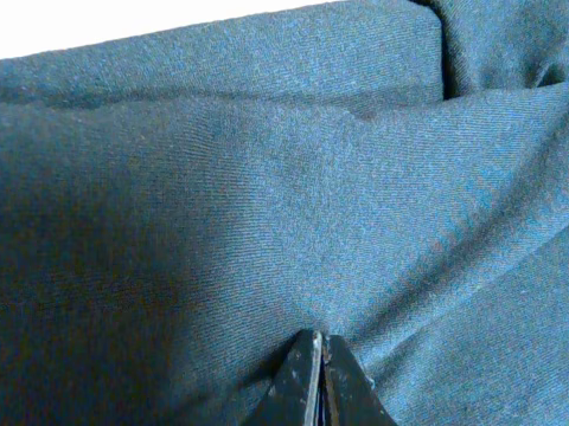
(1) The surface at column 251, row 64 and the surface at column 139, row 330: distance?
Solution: 7.0 cm
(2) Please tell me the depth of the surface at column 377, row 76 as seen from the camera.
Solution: 12.2 cm
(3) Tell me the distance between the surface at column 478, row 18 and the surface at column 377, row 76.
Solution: 5.8 cm
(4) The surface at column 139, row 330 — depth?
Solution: 8.1 cm
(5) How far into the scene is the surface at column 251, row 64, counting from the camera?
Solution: 10.3 cm
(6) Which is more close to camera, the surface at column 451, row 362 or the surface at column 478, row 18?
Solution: the surface at column 451, row 362
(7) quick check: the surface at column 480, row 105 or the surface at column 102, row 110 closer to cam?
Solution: the surface at column 102, row 110
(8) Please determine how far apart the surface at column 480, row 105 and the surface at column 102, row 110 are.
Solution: 11.5 cm
